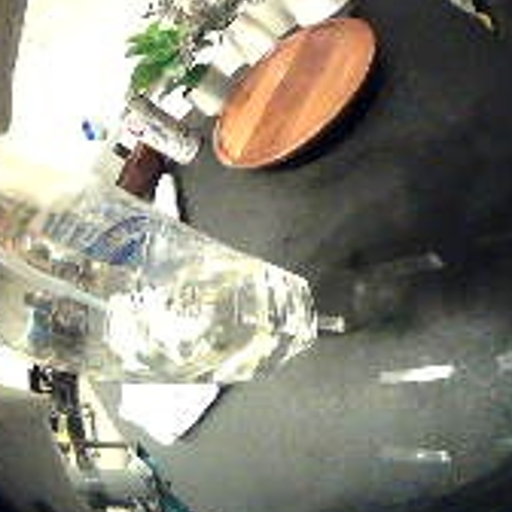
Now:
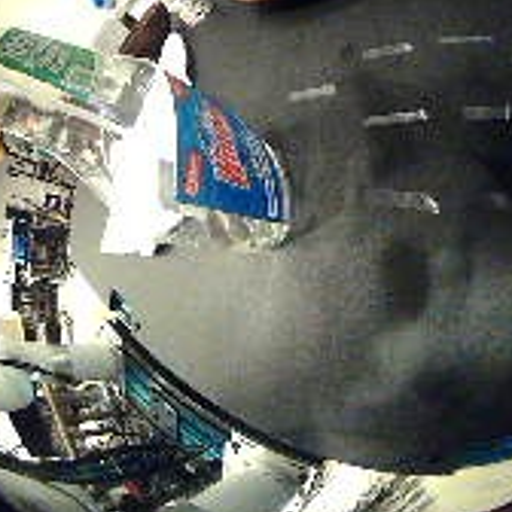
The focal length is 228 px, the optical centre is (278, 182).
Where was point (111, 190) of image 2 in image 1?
moved
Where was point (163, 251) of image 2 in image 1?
[182, 438]
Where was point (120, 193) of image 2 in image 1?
moved
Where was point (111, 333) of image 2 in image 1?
[140, 463]
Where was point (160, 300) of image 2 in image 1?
[187, 474]
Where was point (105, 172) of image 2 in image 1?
moved
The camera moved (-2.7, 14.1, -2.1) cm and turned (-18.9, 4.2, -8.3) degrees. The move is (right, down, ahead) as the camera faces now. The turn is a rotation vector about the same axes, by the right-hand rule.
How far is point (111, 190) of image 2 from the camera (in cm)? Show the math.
In image 1: it moved, so can't triangulate
Depth by eye: about 8.4 cm
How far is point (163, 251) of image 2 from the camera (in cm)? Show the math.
In image 1: (182, 438)
Lens distortion: too large to triangulate
Depth by eye: about 26.8 cm
